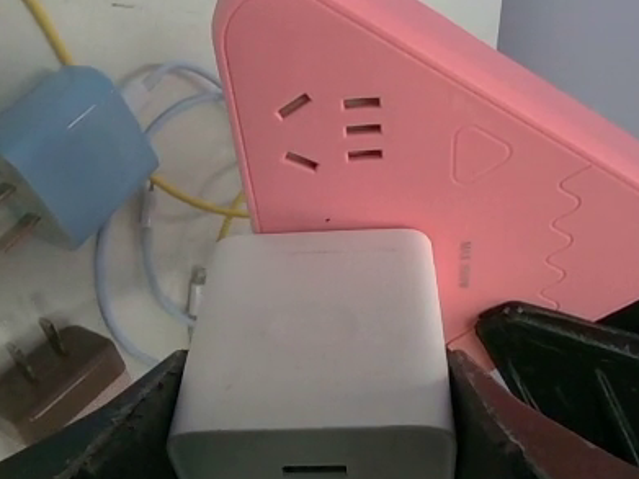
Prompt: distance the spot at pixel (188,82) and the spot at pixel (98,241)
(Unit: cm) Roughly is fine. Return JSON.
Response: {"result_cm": 7}

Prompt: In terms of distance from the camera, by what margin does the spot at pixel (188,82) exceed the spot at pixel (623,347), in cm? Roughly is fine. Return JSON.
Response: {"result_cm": 9}

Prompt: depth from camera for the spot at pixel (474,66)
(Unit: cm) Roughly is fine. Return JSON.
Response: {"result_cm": 13}

